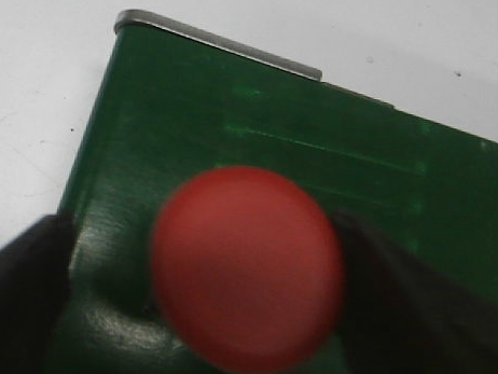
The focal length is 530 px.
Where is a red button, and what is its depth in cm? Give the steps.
Pixel: (247, 258)
Endpoints: (152, 270), (343, 270)
Apparent size = 343 − 152 = 191 px
Physical size ≈ 3.8 cm
Depth = focal length × physical size / apparent size = 530 × 3.8 / 191 = 10.5 cm
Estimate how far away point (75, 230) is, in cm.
17.3
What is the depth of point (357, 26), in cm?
30.4
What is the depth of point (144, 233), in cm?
17.6
